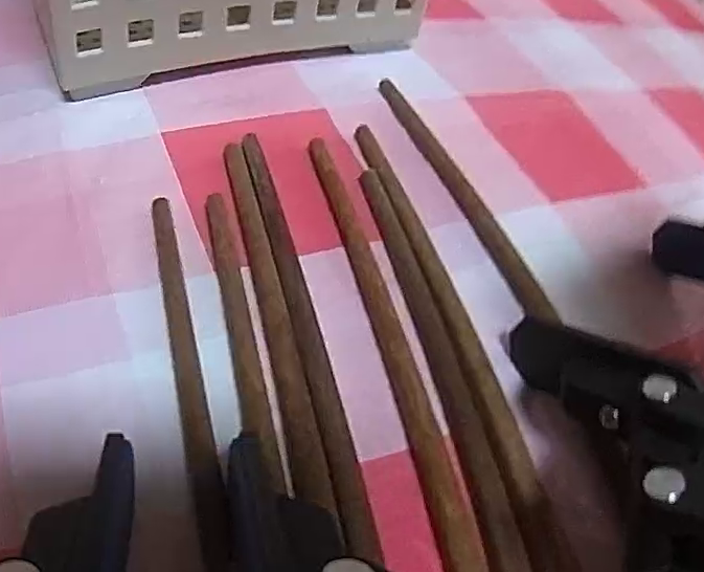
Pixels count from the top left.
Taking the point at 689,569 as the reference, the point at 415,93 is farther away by 13.0 centimetres.
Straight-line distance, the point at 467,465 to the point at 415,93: 14.1 centimetres.
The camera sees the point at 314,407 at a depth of 14.2 centimetres.
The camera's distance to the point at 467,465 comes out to 14.1 centimetres.
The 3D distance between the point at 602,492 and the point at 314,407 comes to 7.5 centimetres.
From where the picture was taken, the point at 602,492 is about 14.5 centimetres away.
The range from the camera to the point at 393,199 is 18.8 centimetres.
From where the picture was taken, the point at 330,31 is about 22.5 centimetres away.
